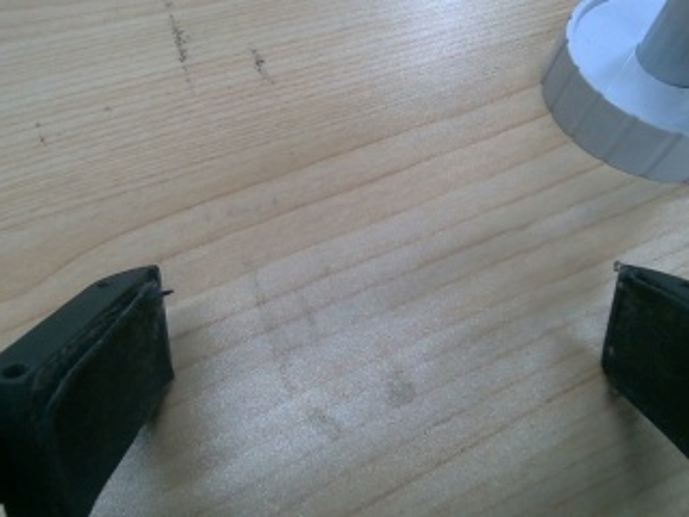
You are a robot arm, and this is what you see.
Estimate the camera's range to the spot at pixel (597,250).
A: 10.9 cm
B: 47.2 cm
C: 22.7 cm
D: 98.1 cm

A

Find the distance between the spot at pixel (321,477) and the camera.
A: 4.3 cm
B: 8.7 cm

B

distance camera the spot at pixel (7,145)
A: 12.1 cm
B: 23.5 cm

A

In this picture, how far from the camera is the spot at pixel (440,203)?
A: 11.5 cm
B: 1.8 cm
C: 3.3 cm
D: 6.2 cm

A

Please report the distance between the lens and the spot at pixel (369,291).
A: 16.5 cm
B: 26.3 cm
C: 10.4 cm

C

